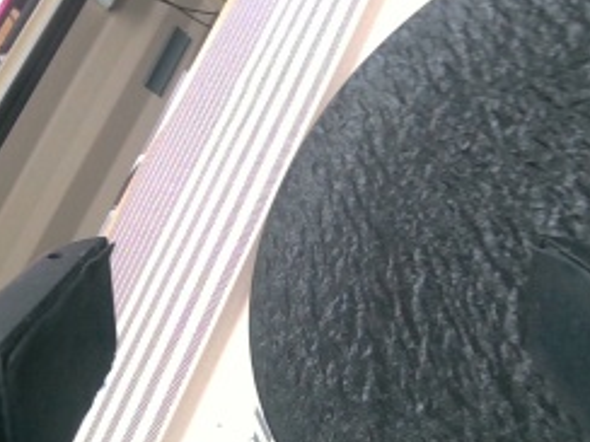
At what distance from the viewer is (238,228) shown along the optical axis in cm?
30.0

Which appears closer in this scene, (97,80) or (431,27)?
(431,27)

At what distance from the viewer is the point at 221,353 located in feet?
0.810

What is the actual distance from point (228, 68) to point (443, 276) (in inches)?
12.49

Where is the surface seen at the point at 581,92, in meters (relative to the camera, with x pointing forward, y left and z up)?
(0.167, -0.088, 0.039)

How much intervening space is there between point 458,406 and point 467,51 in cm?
13.2

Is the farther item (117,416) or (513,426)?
(117,416)

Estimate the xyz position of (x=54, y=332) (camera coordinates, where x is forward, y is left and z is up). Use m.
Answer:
(0.073, 0.035, -0.016)

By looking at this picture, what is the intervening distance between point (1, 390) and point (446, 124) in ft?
0.579

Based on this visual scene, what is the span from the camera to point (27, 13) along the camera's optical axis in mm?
1492

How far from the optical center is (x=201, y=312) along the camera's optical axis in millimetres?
285

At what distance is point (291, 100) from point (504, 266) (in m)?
0.202

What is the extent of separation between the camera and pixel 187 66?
62.16 inches

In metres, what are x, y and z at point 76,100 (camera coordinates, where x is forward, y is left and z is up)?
(1.392, 0.594, 0.328)

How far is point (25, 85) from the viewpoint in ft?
3.341

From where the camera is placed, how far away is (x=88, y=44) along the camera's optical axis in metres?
1.400

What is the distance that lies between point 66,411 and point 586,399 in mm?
79

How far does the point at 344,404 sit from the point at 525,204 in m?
0.083

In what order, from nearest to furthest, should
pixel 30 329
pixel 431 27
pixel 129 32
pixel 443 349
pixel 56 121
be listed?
pixel 30 329
pixel 443 349
pixel 431 27
pixel 56 121
pixel 129 32

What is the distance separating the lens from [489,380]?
141 millimetres

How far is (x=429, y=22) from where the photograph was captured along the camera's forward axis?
0.222 m

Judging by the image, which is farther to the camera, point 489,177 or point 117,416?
point 117,416

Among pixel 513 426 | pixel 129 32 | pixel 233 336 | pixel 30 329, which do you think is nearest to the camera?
pixel 30 329
